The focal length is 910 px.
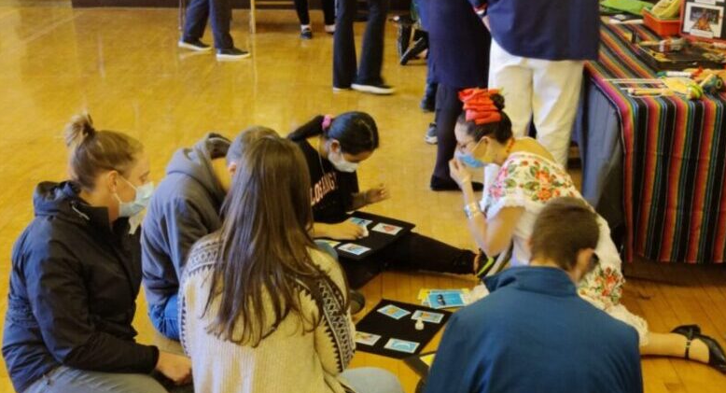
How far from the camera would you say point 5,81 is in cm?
624

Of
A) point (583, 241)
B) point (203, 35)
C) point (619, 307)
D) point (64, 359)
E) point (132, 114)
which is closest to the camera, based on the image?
point (583, 241)

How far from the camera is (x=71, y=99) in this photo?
5.87m

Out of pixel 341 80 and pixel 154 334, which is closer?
pixel 154 334

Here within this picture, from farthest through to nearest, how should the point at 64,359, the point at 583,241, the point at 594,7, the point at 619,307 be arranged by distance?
the point at 594,7 → the point at 619,307 → the point at 64,359 → the point at 583,241

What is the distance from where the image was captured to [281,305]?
6.07ft

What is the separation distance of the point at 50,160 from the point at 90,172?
8.60 ft

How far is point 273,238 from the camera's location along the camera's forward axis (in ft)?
6.12

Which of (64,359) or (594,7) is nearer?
(64,359)

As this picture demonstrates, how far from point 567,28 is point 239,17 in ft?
18.2

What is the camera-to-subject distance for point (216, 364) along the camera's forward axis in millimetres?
1930

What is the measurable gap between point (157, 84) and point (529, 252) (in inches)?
186

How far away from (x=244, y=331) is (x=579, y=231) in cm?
72

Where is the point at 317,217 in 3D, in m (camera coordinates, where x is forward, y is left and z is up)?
(3.46, 0.17, -0.08)

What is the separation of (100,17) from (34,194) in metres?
6.60

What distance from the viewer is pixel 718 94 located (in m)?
3.36

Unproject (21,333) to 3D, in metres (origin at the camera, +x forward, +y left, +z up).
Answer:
(2.25, 0.85, -0.34)

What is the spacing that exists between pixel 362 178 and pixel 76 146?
2332 mm

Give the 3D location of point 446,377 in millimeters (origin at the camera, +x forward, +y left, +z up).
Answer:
(1858, -171, -371)

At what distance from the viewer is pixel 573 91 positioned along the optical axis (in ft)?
12.1

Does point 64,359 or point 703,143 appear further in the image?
point 703,143

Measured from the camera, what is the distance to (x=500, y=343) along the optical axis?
174cm

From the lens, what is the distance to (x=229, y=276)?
6.09 feet
